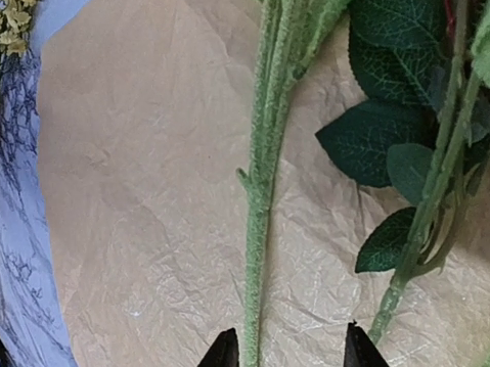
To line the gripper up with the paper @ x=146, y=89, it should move 7.8 centimetres to the left and 4.7 centimetres up.
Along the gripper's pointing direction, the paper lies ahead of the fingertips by 12.1 centimetres.
